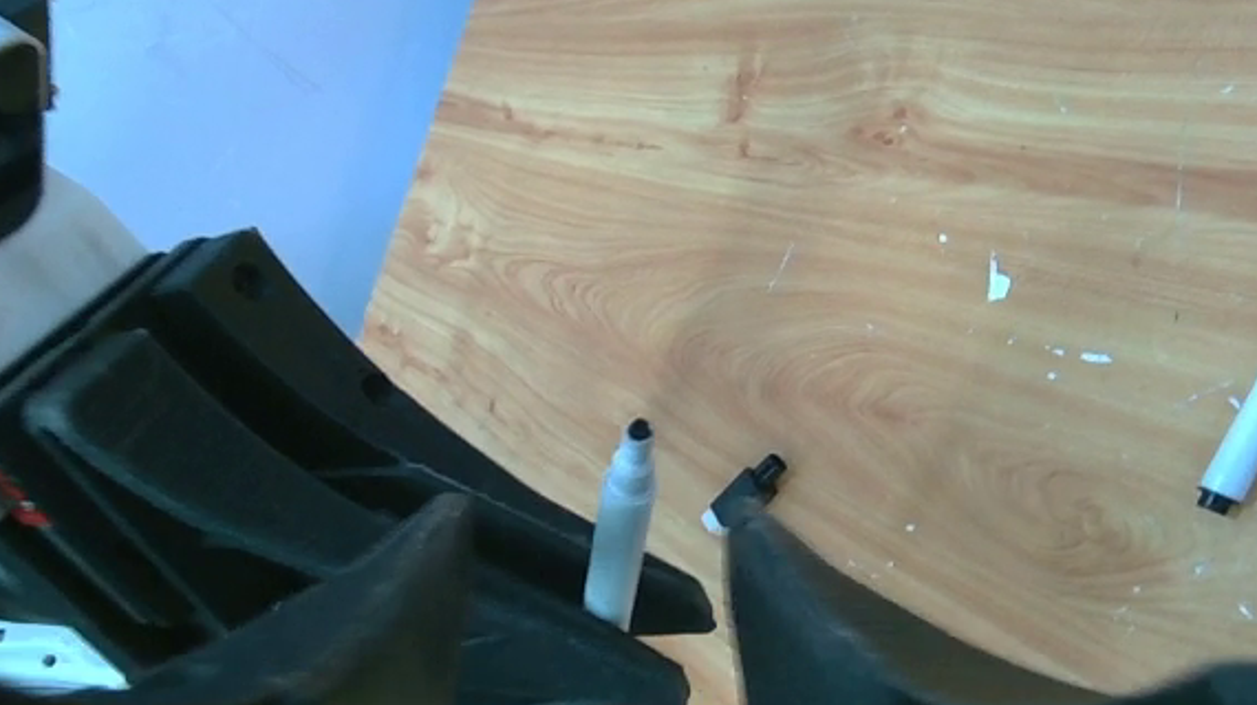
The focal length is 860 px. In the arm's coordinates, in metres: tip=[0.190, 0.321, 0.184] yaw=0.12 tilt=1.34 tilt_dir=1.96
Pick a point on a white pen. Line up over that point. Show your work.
White pen: at (627, 490)
Going straight down, the gripper lands at: (1017, 597)
Offset right in the picture ≈ 0.014 m (as if seen from straight overhead; perspective puts the point's pixel left of the landing spot)
Offset up in the picture ≈ 0.002 m
Picture right, in the arm's axes = (cos(yaw), sin(yaw)) = (cos(0.12), sin(0.12)) = (0.993, 0.120)
Picture up, in the arm's axes = (-sin(yaw), cos(yaw)) = (-0.120, 0.993)
Move = offset right * picture right + offset up * picture up = 0.014 * (0.993, 0.120) + 0.002 * (-0.120, 0.993) = (0.014, 0.004) m
New position = tip + move = (0.190, 0.321) + (0.014, 0.004) = (0.204, 0.325) m
Distance to move = sqrt(0.014^2 + 0.004^2) = 0.015 m
Lined up before the move (within 0.02 m)? 0.015 < 0.02, so yes
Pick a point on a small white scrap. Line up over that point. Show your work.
Small white scrap: at (1000, 285)
Going straight down, the gripper lands at: (1017, 597)
Offset right in the picture ≈ 0.011 m
Offset up in the picture ≈ 0.100 m
Picture right, in the arm's axes = (cos(yaw), sin(yaw)) = (cos(0.12), sin(0.12)) = (0.993, 0.120)
Picture up, in the arm's axes = (-sin(yaw), cos(yaw)) = (-0.120, 0.993)
Move = offset right * picture right + offset up * picture up = 0.011 * (0.993, 0.120) + 0.100 * (-0.120, 0.993) = (-0.001, 0.101) m
New position = tip + move = (0.190, 0.321) + (-0.001, 0.101) = (0.189, 0.422) m
Distance to move = sqrt((-0.001)^2 + 0.101^2) = 0.101 m
Lined up before the move (within 0.02 m)? 0.101 >= 0.02, so no
